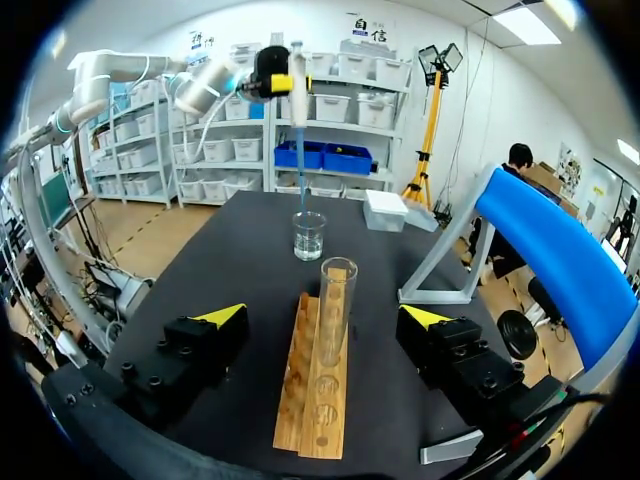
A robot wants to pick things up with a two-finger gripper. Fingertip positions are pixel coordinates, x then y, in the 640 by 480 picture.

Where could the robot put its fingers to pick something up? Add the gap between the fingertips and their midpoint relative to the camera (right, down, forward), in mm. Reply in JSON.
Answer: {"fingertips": [[287, 231], [329, 233]], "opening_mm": 84, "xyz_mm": [-31, -1, 421]}

